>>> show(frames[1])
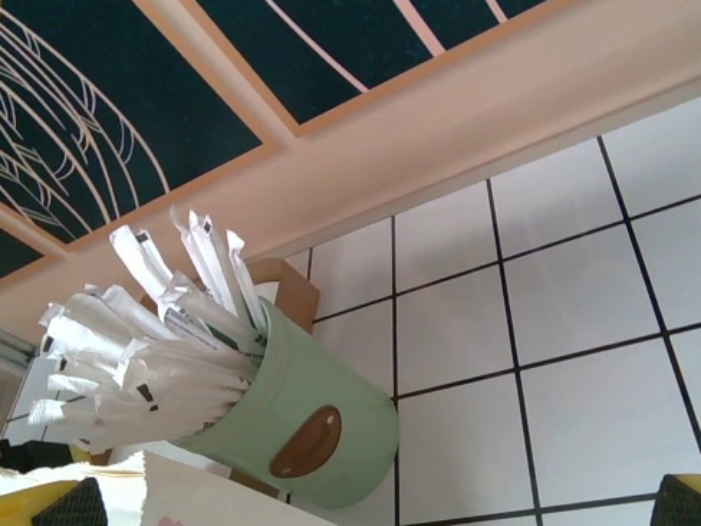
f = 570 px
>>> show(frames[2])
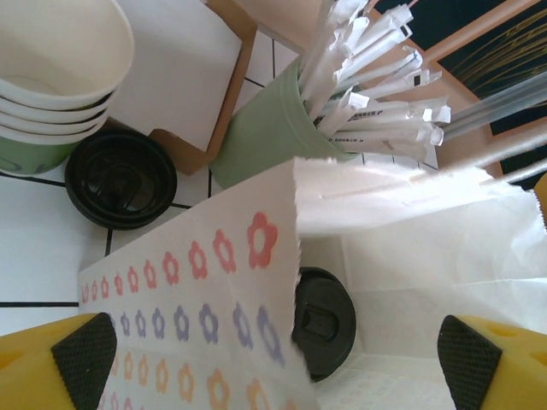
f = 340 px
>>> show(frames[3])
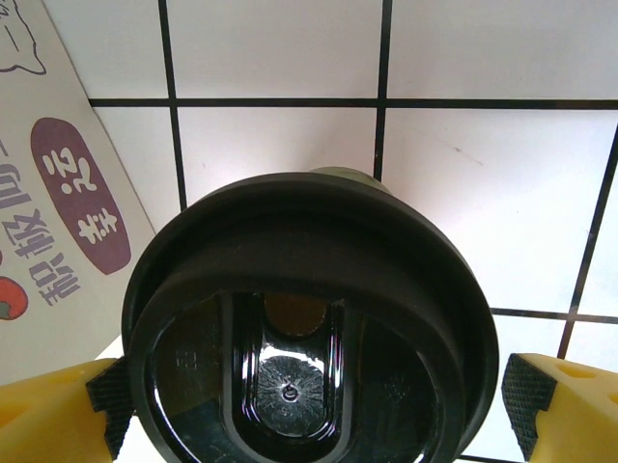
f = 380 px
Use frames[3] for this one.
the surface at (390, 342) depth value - 0.07 m
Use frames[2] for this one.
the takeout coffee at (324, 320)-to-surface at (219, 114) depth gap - 0.12 m
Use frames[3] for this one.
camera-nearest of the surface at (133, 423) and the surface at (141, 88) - the surface at (141, 88)
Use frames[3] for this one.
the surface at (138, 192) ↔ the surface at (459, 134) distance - 0.16 m
